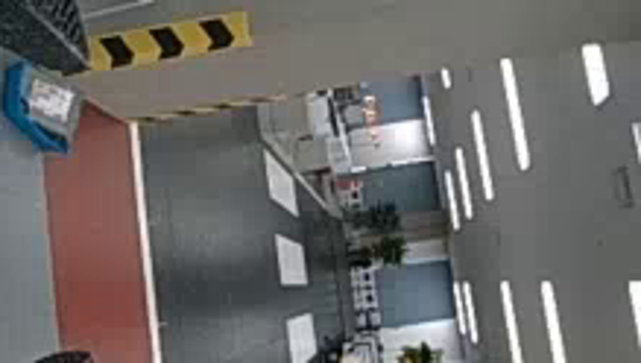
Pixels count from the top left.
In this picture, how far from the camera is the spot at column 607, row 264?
443.0 centimeters.
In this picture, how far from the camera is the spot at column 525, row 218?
687.3 centimeters.
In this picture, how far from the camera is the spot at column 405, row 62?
281.1 centimeters.
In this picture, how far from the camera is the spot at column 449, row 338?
1246.6 centimeters.
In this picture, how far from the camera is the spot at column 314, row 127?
843.6 centimeters.
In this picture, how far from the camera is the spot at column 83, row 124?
270.0 centimeters.
